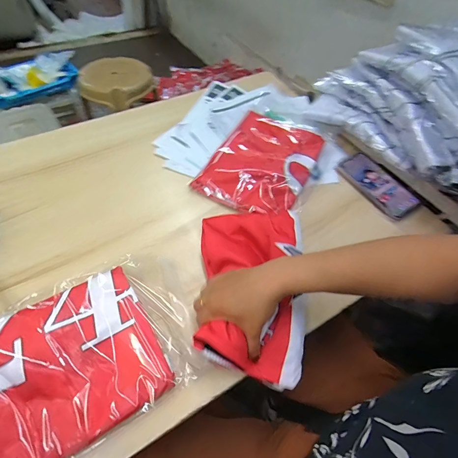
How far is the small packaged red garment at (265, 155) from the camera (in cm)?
58.6
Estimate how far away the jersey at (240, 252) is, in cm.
41.4
